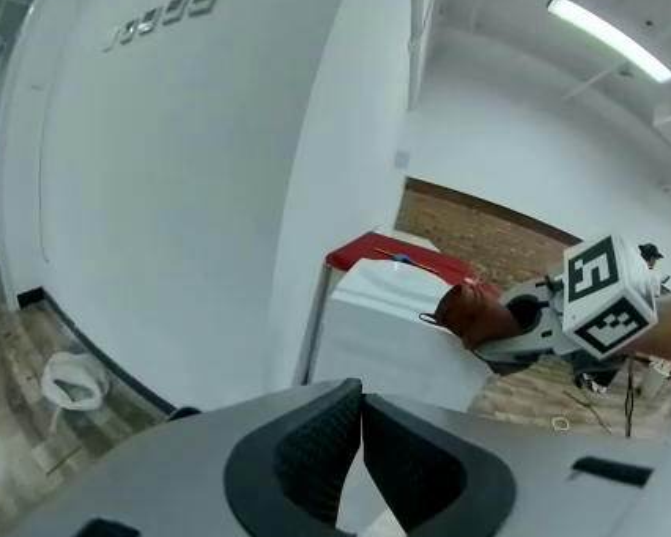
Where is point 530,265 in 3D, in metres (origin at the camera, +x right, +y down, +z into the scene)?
(2.412, -0.059, 2.409)

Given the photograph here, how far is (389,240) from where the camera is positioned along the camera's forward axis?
1.704 meters

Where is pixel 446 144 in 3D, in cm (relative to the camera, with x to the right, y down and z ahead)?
(122.1, -142.1, 233.9)

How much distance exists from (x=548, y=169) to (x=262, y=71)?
3.167 meters

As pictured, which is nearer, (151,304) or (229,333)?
(229,333)

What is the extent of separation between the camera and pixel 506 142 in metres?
2.132

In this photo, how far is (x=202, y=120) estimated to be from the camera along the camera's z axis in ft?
1.574

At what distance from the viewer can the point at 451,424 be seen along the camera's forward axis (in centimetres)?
6.8

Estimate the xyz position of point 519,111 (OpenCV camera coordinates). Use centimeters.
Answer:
(205.9, -186.1, 199.4)

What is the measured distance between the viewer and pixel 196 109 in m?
0.478

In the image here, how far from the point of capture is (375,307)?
0.330m

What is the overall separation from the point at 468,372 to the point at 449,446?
12.77 inches

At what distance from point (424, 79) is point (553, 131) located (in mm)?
1657

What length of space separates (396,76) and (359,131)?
2.332 ft

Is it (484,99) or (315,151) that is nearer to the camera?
(315,151)

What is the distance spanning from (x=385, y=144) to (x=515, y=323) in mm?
1532

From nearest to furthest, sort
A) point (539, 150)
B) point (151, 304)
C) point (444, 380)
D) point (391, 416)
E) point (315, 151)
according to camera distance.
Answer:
point (391, 416)
point (444, 380)
point (315, 151)
point (151, 304)
point (539, 150)

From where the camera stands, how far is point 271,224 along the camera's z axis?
48.7 centimetres

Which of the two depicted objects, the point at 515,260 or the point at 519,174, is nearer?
the point at 519,174

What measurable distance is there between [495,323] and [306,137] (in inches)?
18.23

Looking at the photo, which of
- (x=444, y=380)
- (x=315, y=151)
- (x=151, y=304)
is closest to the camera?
(x=444, y=380)

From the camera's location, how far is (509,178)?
2.219m

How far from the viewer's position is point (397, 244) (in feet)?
5.167
